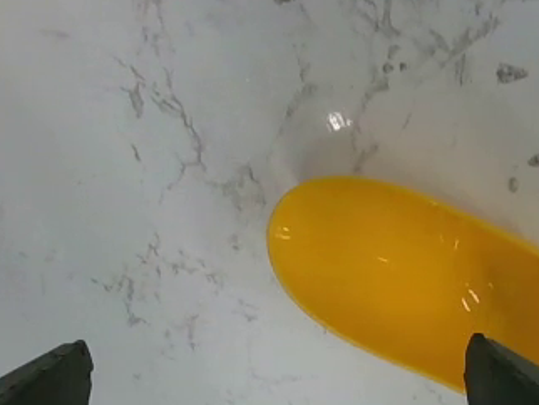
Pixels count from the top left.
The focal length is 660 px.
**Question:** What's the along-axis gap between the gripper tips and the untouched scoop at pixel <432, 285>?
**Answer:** 67 mm.

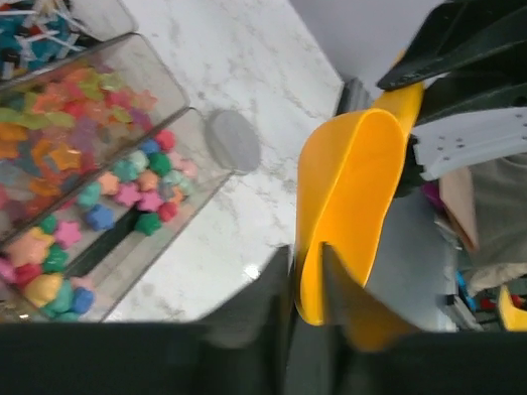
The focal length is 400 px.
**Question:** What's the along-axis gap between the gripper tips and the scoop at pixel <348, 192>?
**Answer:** 61 mm.

